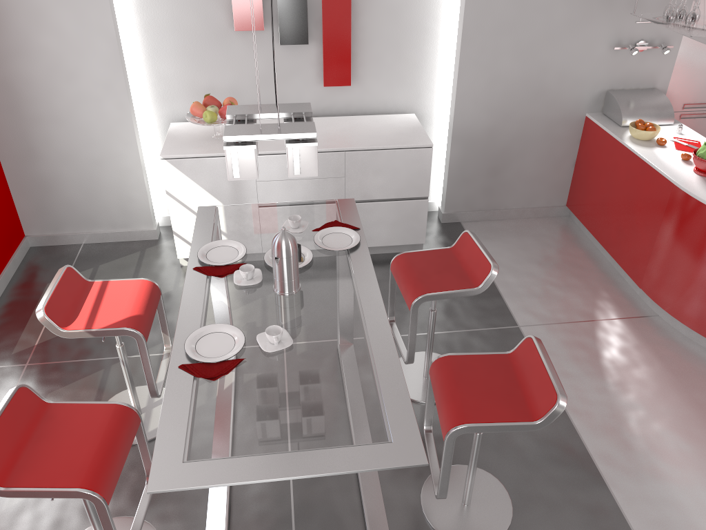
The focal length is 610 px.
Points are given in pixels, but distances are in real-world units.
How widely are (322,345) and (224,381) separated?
1.22 ft

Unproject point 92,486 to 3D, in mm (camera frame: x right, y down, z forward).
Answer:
(-862, 732, 2026)

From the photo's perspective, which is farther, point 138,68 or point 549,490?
point 138,68

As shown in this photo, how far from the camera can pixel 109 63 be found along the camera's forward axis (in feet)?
13.2

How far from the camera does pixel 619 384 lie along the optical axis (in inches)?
137

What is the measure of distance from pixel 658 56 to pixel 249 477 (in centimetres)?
430

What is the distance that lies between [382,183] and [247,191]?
36.7 inches

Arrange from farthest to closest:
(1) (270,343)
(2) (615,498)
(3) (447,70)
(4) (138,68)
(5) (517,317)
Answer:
(3) (447,70), (4) (138,68), (5) (517,317), (2) (615,498), (1) (270,343)

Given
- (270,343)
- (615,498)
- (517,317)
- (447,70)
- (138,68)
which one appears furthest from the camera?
(447,70)

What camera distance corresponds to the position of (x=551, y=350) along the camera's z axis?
3.70 metres

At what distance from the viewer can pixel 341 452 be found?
181cm

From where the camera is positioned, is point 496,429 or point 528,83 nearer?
point 496,429

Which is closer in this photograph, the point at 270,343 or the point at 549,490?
the point at 270,343

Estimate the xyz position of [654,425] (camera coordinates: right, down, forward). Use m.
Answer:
(1.59, 0.84, 3.21)

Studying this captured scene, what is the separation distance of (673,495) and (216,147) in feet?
10.7

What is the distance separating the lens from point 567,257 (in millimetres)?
4582

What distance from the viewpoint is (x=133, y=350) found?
3679mm

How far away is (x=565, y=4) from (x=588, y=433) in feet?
9.38

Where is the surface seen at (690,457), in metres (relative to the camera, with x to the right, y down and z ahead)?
(1.68, 0.96, 3.04)

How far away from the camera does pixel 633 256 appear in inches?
164

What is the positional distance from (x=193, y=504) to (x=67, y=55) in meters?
2.95

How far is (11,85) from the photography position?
13.2ft

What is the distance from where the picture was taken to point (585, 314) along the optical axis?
13.1 feet
